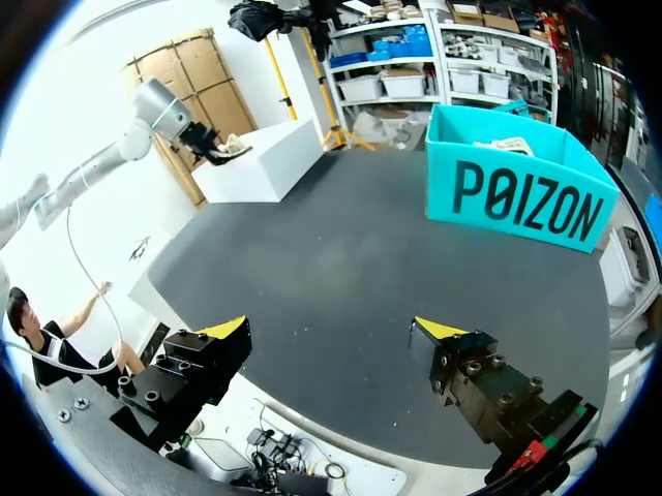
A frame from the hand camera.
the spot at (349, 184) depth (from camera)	21.1 inches.
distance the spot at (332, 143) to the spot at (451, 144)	91.2 inches.
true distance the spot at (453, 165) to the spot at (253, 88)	77.0 inches.
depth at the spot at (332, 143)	91.5 inches.
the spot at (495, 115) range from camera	13.9 inches.
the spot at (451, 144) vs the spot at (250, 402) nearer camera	The spot at (451, 144).
